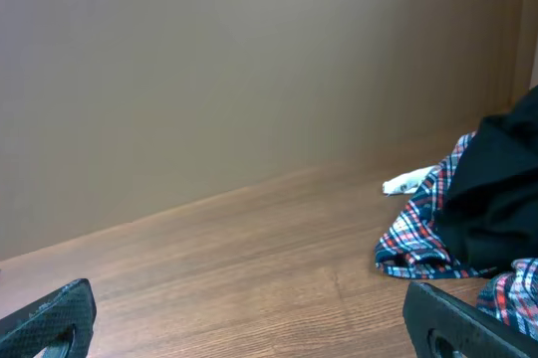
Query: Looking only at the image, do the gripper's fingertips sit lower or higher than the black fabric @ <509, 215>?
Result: Lower
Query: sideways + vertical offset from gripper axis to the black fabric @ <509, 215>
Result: 227 millimeters to the right, 79 millimeters down
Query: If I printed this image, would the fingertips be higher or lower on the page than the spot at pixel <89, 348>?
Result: Higher
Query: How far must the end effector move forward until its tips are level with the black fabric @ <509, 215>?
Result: Approx. 178 millimeters
